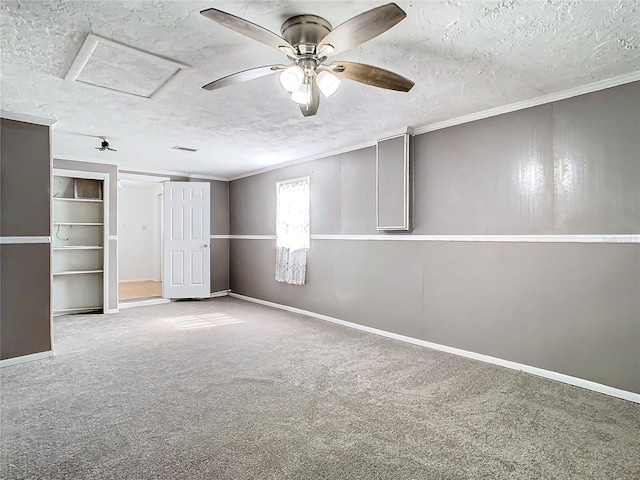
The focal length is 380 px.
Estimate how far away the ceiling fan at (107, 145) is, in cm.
459.4
